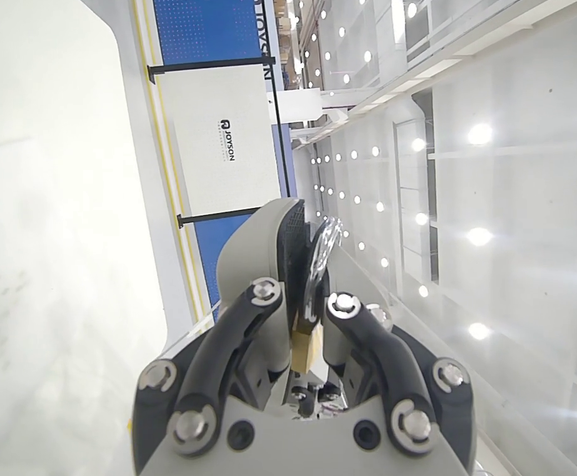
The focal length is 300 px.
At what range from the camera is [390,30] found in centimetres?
536.6

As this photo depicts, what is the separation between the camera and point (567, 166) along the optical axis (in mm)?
3329

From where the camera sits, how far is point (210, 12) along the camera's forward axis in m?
2.551

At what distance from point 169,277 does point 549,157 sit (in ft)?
15.484

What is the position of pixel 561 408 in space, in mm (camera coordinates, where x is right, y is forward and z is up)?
(3963, 3872, -2504)

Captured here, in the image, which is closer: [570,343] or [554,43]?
[554,43]

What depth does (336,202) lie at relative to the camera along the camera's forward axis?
319.46 inches

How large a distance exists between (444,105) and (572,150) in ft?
7.168

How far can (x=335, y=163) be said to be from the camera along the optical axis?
7.819 metres

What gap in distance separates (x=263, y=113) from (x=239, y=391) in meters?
3.016

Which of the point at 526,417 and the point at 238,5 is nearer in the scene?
the point at 238,5

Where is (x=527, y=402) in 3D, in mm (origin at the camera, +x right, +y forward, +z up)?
(3809, 4374, -2656)

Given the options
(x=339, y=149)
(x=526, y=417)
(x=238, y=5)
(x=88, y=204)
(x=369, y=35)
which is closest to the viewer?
(x=88, y=204)

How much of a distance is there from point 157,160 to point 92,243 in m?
2.575

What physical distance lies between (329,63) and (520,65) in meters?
5.058

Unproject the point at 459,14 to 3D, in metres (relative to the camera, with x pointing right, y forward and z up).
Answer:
(2.537, 4.021, 3.353)

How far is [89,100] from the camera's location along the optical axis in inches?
16.09

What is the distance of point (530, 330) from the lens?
414.2cm

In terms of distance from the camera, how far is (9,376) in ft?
0.798

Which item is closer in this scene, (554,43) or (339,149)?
(554,43)

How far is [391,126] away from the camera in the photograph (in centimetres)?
634.2

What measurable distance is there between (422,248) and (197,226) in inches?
188.41

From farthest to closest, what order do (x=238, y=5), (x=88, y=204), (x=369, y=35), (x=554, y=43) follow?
(x=369, y=35) → (x=554, y=43) → (x=238, y=5) → (x=88, y=204)
